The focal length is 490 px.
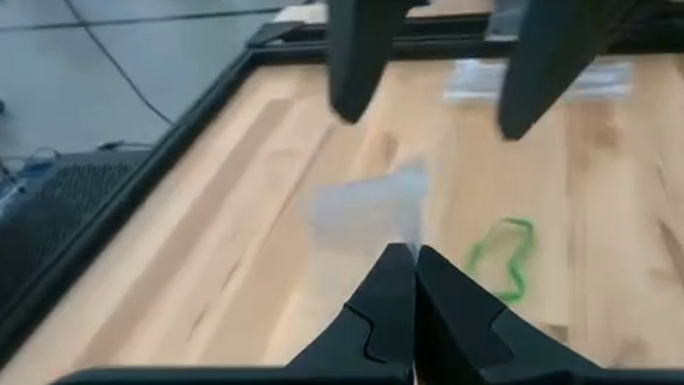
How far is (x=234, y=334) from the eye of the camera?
327 mm

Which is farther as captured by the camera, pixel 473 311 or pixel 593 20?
pixel 593 20

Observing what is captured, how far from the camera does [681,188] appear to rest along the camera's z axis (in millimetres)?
331

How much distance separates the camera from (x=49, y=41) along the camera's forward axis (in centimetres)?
343.5

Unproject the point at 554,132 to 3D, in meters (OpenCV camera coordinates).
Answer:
(0.180, -0.051, 0.405)

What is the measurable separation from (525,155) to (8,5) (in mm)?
5284

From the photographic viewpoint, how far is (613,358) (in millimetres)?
257

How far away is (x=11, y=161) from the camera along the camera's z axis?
2.23 metres

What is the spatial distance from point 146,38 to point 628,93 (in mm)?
3146

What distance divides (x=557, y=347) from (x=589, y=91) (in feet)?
1.43

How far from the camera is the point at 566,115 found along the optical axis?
16.49 inches

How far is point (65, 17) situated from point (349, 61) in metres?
4.39

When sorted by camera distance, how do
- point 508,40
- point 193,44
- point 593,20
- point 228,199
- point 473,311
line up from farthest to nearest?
point 193,44 > point 508,40 > point 228,199 > point 593,20 > point 473,311

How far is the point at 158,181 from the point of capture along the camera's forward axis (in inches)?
18.66

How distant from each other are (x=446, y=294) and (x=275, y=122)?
17.86 inches

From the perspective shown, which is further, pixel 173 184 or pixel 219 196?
pixel 173 184

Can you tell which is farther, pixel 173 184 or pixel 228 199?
pixel 173 184

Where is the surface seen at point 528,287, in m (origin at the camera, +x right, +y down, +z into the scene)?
(0.117, 0.059, 0.301)

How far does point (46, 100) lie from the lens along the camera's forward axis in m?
2.68

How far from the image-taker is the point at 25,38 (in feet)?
11.73

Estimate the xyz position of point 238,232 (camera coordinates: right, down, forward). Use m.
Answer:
(-0.082, 0.032, 0.400)

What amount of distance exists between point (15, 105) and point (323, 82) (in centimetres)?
277.5

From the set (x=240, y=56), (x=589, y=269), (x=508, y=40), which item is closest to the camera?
(x=589, y=269)
